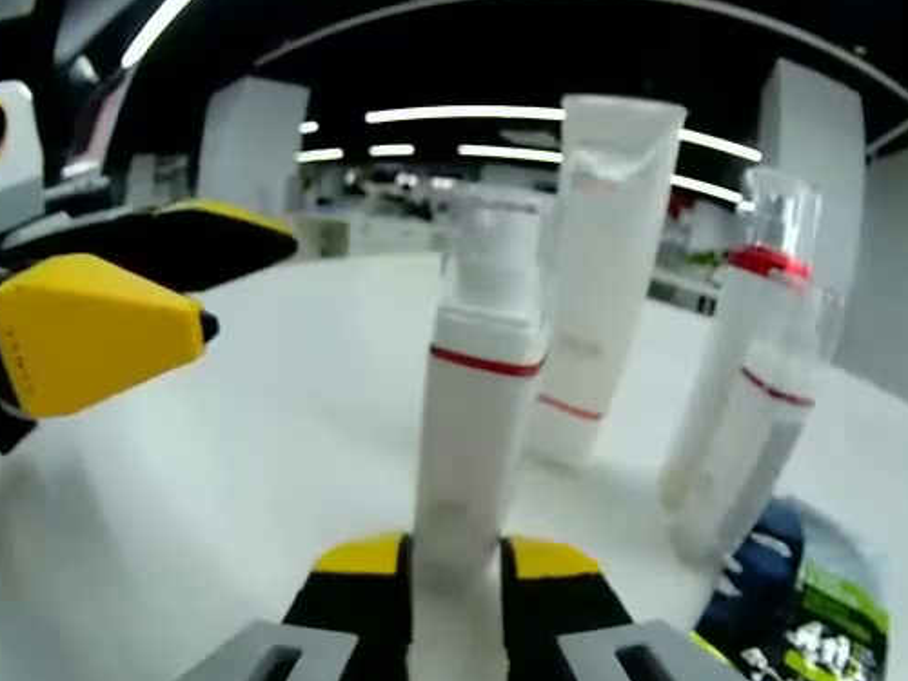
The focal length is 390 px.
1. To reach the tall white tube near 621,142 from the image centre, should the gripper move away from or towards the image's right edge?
Towards
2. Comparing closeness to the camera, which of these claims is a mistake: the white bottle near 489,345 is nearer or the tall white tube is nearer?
The tall white tube is nearer
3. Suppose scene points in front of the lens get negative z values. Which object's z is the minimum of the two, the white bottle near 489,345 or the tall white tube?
The tall white tube
